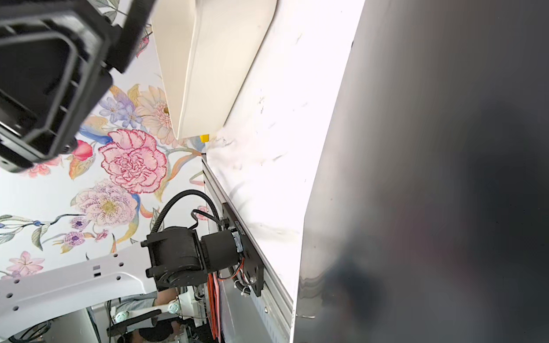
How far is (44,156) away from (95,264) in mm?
340

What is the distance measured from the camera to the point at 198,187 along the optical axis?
837 millimetres

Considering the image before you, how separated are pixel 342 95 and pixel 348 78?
1.3 cm

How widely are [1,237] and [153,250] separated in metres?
0.447

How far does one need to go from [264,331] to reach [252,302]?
6.4 cm

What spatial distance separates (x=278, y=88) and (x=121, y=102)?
50.5 centimetres

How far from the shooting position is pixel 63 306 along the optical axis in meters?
0.416

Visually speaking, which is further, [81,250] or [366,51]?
[81,250]

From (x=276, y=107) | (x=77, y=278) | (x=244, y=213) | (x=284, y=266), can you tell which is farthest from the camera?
(x=244, y=213)

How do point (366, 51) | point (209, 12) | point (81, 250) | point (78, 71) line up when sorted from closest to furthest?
point (78, 71), point (366, 51), point (209, 12), point (81, 250)

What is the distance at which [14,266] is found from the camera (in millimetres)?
737

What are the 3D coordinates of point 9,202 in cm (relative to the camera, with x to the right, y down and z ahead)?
(-53.6, 6.5, 68.9)

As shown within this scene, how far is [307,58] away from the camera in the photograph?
253mm

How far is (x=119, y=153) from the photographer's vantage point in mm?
733

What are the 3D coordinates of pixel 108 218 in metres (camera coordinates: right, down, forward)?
(-0.395, 0.110, 0.777)

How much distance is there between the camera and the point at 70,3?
126mm

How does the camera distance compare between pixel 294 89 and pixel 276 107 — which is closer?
pixel 294 89

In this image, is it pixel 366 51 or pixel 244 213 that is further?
pixel 244 213

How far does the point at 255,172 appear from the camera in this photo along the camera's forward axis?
1.400 ft

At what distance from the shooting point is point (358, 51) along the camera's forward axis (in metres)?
0.192

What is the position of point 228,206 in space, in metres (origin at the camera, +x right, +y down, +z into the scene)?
(-0.088, 0.067, 0.606)

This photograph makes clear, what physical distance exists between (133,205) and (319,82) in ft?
2.231

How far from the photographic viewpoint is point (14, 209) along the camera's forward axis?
697mm
